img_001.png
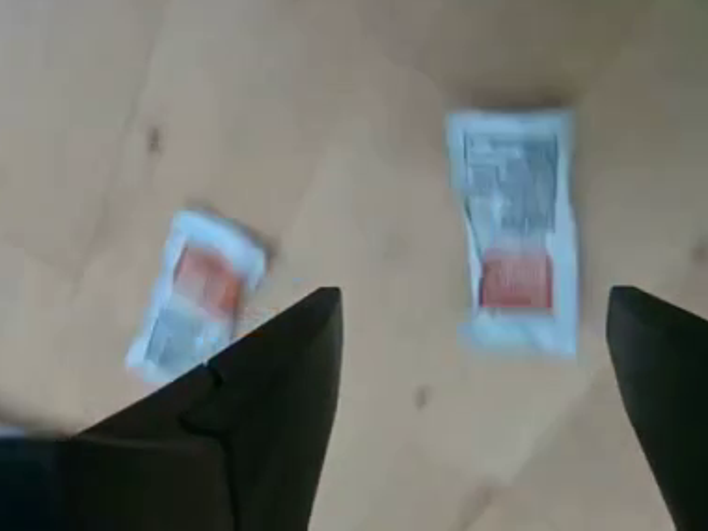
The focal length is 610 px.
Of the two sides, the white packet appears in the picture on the right.
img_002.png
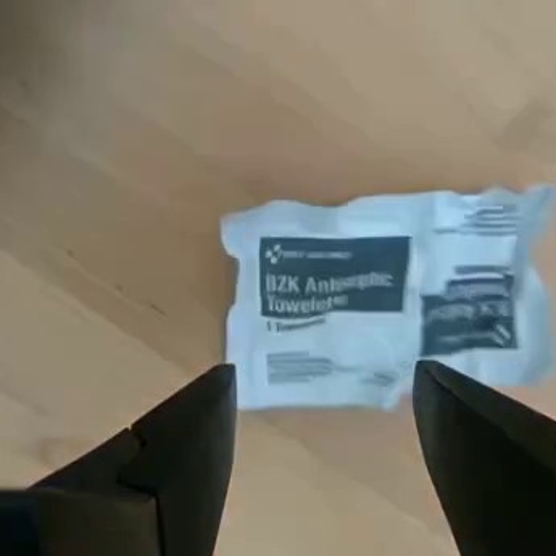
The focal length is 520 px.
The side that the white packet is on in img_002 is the right.
